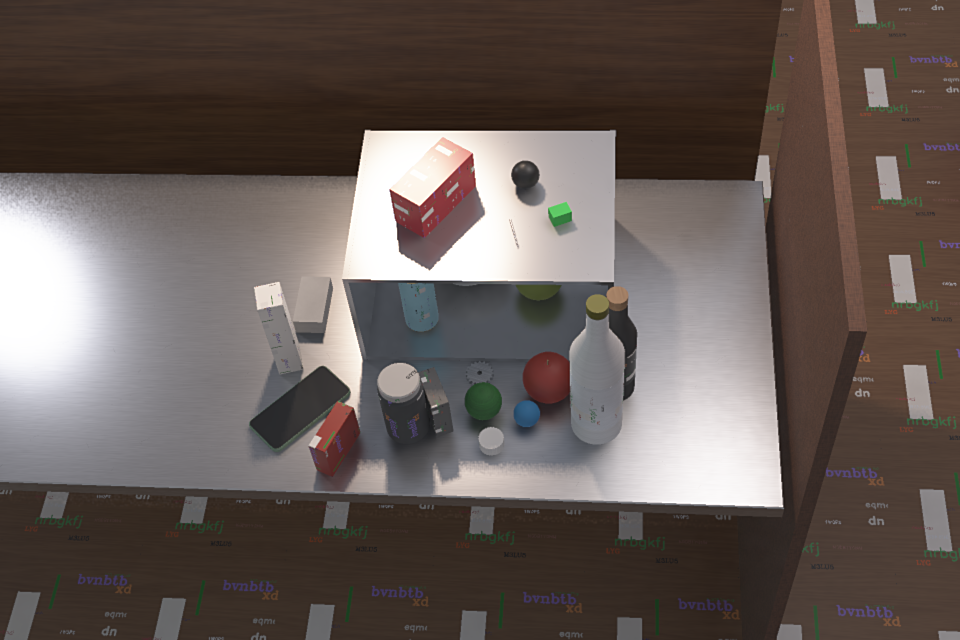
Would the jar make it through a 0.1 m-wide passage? Yes.
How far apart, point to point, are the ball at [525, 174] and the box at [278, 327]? Around 0.43 m.
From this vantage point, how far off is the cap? Around 1.96 m.
